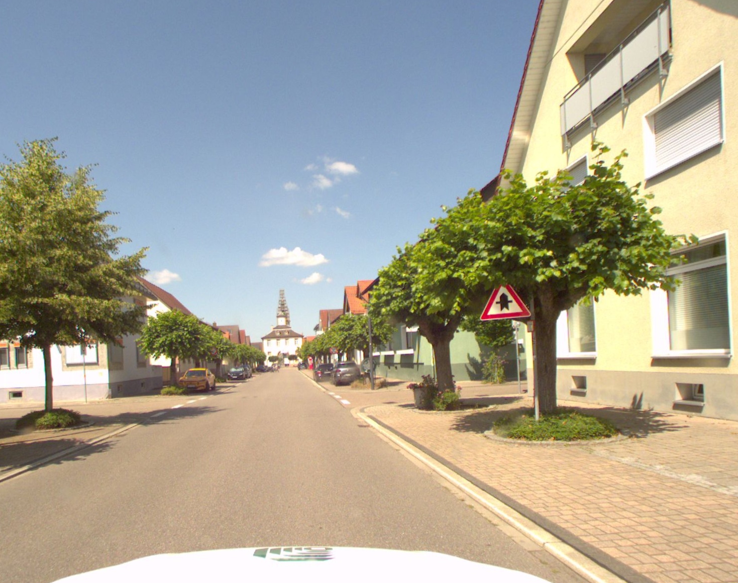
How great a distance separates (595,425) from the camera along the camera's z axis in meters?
8.48

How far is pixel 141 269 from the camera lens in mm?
14028

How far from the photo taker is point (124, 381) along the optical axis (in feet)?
90.7

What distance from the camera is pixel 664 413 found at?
35.0ft

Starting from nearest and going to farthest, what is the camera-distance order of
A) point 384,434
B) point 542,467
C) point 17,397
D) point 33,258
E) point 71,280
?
point 542,467 < point 384,434 < point 33,258 < point 71,280 < point 17,397

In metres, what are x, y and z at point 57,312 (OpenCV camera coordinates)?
(-8.67, 0.50, 12.34)

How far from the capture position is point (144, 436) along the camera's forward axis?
34.6 feet

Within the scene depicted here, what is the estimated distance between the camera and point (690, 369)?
10467 mm

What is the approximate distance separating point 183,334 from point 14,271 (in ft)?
49.7

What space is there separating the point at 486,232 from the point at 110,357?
2470 centimetres

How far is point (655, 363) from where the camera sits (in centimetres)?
1131

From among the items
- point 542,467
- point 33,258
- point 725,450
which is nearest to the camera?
point 542,467

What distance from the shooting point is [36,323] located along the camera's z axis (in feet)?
38.9

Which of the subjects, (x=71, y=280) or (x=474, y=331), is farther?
(x=474, y=331)

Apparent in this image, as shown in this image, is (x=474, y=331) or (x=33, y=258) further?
(x=474, y=331)

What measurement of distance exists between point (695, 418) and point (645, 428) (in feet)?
4.36

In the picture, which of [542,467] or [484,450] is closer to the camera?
[542,467]

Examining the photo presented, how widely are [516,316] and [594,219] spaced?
1.91 metres

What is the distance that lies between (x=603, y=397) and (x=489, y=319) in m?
5.75

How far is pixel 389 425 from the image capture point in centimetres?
1164

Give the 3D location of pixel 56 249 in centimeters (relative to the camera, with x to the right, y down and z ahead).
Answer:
(-795, -110, 1149)

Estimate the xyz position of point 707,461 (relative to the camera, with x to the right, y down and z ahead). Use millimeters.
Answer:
(4139, 2148, 6664)

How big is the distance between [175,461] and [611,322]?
10509 millimetres
